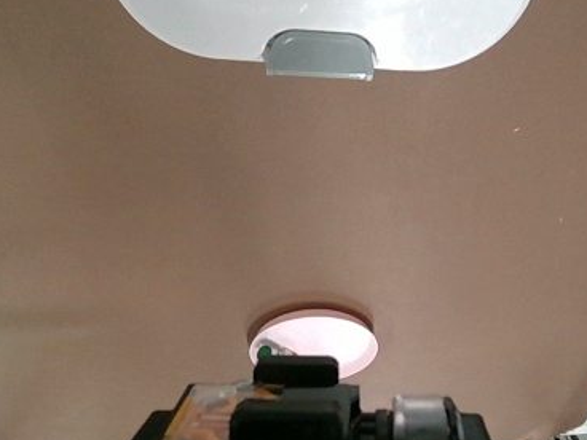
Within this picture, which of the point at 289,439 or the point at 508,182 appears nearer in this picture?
the point at 289,439

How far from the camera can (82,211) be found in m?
0.69

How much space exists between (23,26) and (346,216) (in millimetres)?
365

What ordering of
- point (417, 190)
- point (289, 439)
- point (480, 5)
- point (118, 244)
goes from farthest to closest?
point (118, 244), point (417, 190), point (480, 5), point (289, 439)

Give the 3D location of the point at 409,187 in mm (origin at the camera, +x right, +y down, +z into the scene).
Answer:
(127, -36, 667)

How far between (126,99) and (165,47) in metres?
0.07

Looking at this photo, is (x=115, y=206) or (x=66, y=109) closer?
(x=66, y=109)

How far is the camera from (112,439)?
1144mm

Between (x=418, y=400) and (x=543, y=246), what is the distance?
67.3 centimetres

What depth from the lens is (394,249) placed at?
2.459 ft

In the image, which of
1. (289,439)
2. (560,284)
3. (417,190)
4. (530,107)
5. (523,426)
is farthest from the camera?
(523,426)

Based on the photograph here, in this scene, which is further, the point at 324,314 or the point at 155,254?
the point at 324,314

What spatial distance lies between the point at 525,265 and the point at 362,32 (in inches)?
20.61

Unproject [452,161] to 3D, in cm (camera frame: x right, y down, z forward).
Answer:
(16.7, -6.1, 63.9)

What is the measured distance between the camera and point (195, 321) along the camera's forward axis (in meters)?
0.86

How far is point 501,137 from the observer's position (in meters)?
0.61

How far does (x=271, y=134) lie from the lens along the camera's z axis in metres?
0.61

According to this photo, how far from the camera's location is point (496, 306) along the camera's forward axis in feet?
2.79

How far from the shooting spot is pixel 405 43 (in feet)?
1.18

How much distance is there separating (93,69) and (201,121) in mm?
104

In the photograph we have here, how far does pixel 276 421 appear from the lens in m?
0.12

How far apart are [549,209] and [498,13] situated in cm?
41.0

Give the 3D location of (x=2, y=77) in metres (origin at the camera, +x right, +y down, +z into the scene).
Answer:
(-0.250, -0.123, 0.560)
